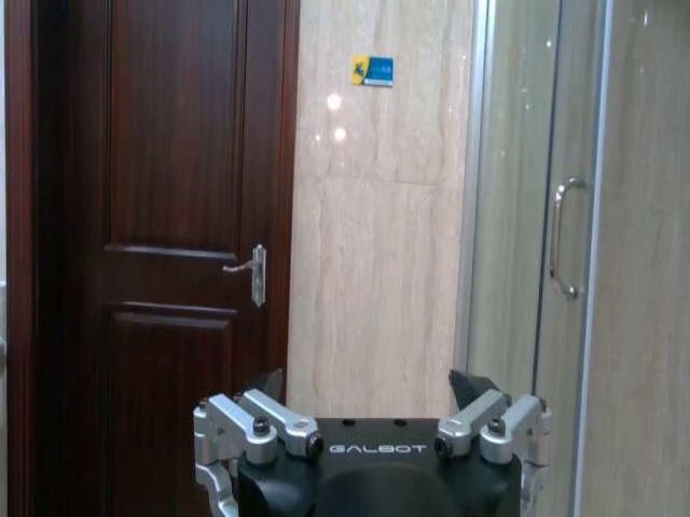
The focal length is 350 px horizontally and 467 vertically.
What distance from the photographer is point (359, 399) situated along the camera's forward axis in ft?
3.58

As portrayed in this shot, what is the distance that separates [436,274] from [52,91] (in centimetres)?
126.0

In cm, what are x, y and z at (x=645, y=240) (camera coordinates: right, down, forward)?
(93.3, -5.7, 110.6)

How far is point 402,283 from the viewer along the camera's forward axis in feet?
3.55

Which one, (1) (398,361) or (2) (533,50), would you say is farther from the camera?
(1) (398,361)

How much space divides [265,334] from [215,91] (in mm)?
623

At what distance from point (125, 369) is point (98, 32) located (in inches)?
32.76

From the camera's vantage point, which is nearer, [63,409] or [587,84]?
[587,84]

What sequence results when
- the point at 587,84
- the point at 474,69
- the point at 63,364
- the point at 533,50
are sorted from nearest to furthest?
the point at 587,84
the point at 533,50
the point at 474,69
the point at 63,364

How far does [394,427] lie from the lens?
0.14 metres

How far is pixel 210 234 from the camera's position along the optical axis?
1166 mm

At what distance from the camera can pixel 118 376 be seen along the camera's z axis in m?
1.18

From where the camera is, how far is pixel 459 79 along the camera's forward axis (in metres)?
1.06

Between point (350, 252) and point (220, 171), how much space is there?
483 millimetres

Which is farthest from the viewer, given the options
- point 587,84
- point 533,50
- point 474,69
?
point 474,69

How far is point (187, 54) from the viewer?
3.724 feet

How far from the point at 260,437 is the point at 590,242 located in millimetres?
670

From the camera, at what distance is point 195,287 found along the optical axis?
1172 mm

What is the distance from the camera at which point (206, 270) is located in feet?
3.84

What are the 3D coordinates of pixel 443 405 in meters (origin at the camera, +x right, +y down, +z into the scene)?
(0.293, 0.331, 1.097)

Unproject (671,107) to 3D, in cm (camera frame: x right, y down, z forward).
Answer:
(100.1, -36.8, 109.6)

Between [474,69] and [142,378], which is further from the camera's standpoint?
[142,378]

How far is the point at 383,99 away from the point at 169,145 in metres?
0.70
